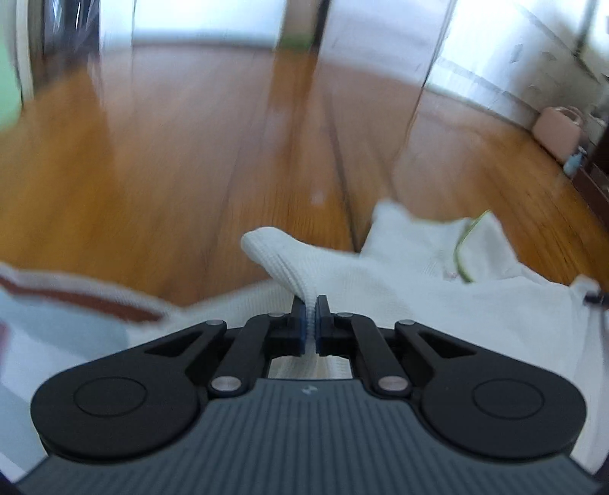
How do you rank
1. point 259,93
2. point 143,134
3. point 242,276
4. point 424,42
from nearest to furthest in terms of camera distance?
point 242,276
point 143,134
point 259,93
point 424,42

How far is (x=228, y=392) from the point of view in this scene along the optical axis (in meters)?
0.060

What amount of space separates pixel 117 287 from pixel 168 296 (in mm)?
52

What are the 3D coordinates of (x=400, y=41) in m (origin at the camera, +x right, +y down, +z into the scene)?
(0.357, -0.782, 0.843)

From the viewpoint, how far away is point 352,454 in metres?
0.043

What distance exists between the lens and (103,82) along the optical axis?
0.554 metres

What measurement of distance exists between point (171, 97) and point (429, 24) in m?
0.968

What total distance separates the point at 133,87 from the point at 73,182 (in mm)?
419

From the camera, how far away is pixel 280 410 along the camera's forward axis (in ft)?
0.181

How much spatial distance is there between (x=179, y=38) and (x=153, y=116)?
827 millimetres

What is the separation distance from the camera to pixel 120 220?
0.260 m

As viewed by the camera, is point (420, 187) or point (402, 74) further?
point (402, 74)

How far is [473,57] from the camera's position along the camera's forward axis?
33.09 inches

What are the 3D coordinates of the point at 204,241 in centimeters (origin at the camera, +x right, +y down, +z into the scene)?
(-10.1, -0.3, 26.9)

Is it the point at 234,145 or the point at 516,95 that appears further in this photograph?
the point at 516,95

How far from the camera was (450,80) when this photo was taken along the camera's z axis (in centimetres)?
93.5

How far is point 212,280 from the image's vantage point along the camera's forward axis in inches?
9.49

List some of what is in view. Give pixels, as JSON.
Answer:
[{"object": "white waffle-knit garment", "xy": [419, 301]}, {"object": "striped cloth", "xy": [57, 320]}, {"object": "pink case", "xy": [558, 131]}]
